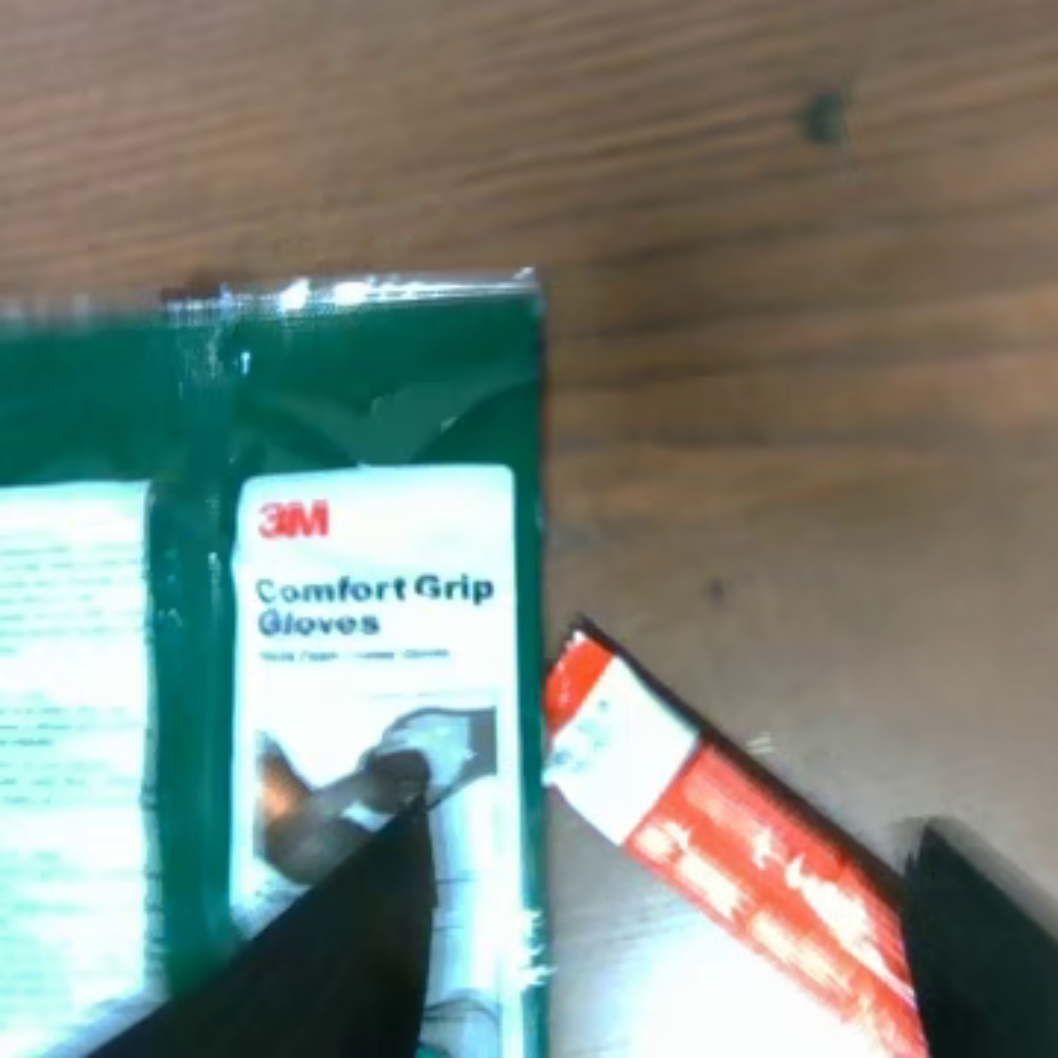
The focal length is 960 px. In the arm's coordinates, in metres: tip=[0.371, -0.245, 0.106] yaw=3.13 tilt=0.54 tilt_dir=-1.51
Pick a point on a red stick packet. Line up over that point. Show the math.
Red stick packet: at (668, 792)
Going straight down, the gripper lands at: (677, 727)
Error right in the image ≈ -0.002 m
Error up in the image ≈ -0.015 m
Image right, in the arm's axes = (cos(yaw), sin(yaw)) = (cos(3.13), sin(3.13)) = (-1.000, 0.012)
Image up, in the arm's axes = (-sin(yaw), cos(yaw)) = (-0.012, -1.000)
Move = error right · image right + error up · image up = -0.002 · (-1.000, 0.012) + (-0.015) · (-0.012, -1.000) = (0.002, 0.015) m
Goal = tip + move = (0.371, -0.245) + (0.002, 0.015) = (0.373, -0.230) m
Length of the move = √(0.002² + 0.015²) = 0.015 m
Lined up before moving (within 0.02 m)? 0.015 < 0.02, so yes
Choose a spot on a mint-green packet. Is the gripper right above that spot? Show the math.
Mint-green packet: at (245, 512)
Going straight down, the gripper lands at: (677, 727)
Error right in the image ≈ -0.095 m
Error up in the image ≈ 0.045 m
Image right, in the arm's axes = (cos(yaw), sin(yaw)) = (cos(3.13), sin(3.13)) = (-1.000, 0.012)
Image up, in the arm's axes = (-sin(yaw), cos(yaw)) = (-0.012, -1.000)
Move = error right · image right + error up · image up = -0.095 · (-1.000, 0.012) + 0.045 · (-0.012, -1.000) = (0.094, -0.046) m
Goal = tip + move = (0.371, -0.245) + (0.094, -0.046) = (0.465, -0.291) m
Length of the move = √(0.094² + (-0.046)²) = 0.105 m
Lined up (within 0.02 m)? 0.105 ≥ 0.02, so no
